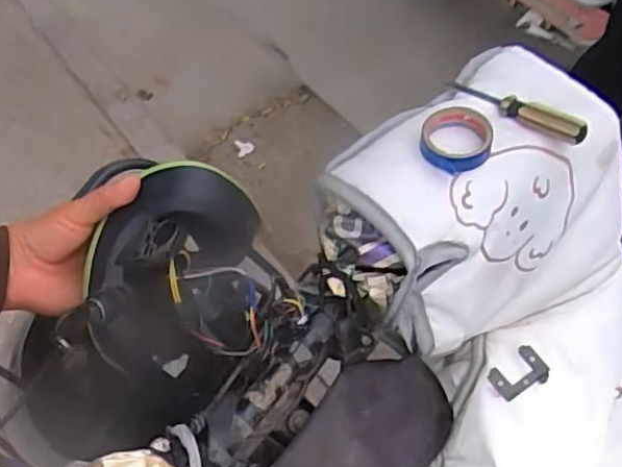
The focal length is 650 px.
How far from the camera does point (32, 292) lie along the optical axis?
0.467 m

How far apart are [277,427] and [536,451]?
8.33 inches

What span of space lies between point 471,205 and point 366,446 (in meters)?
0.216

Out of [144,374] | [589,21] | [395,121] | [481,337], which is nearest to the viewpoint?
[395,121]

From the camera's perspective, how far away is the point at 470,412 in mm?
550

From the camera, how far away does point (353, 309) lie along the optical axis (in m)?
0.507

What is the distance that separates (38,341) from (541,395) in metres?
0.462

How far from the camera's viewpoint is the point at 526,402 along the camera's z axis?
0.545m

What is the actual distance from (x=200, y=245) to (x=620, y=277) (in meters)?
0.370

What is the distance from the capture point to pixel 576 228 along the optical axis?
54.1 centimetres

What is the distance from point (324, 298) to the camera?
0.511m

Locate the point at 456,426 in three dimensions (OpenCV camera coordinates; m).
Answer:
(0.123, 0.163, 0.553)

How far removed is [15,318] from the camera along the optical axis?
23.37 inches

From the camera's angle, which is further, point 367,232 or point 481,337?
point 481,337

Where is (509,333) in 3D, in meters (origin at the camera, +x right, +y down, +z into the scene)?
(0.171, 0.086, 0.568)

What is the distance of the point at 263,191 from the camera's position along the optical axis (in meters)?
1.747

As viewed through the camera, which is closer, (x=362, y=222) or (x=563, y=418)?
(x=362, y=222)

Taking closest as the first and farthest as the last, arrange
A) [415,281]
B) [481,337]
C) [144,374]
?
[415,281] → [481,337] → [144,374]

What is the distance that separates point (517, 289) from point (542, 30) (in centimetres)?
145.0

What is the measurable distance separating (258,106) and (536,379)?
1413 millimetres

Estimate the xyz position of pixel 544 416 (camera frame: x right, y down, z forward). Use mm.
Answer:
(192, 150, 543)

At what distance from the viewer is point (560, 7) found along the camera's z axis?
1.719 m

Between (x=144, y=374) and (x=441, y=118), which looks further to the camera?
(x=144, y=374)
